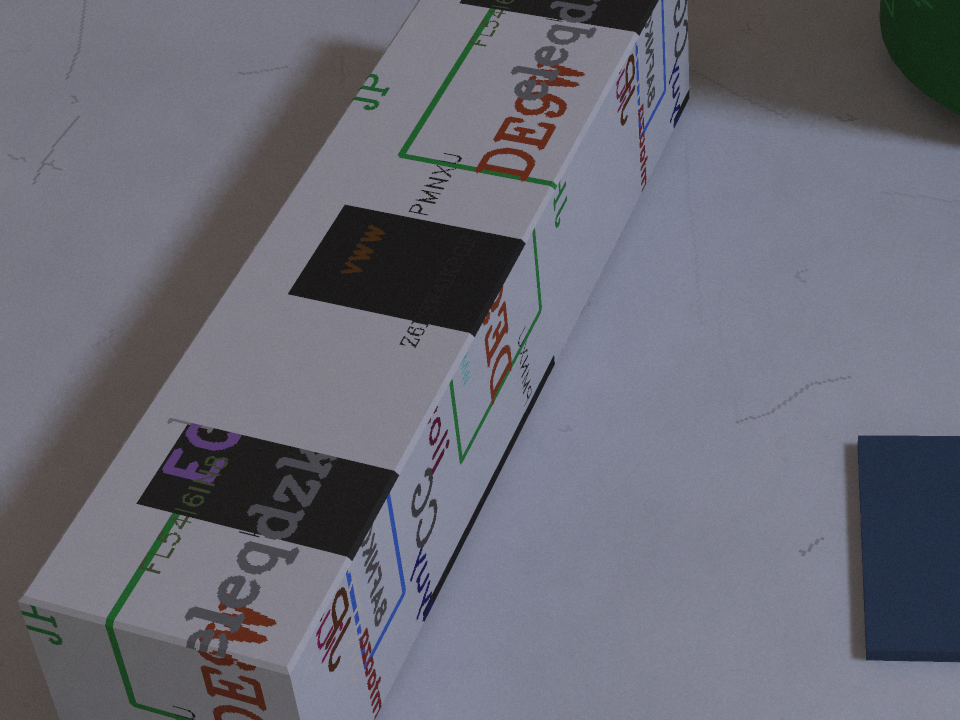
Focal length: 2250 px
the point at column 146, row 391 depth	43 cm
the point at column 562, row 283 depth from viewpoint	42 cm
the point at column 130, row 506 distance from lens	36 cm
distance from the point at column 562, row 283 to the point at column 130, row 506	10 cm
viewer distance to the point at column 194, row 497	36 cm
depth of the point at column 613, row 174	44 cm
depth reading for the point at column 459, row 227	40 cm
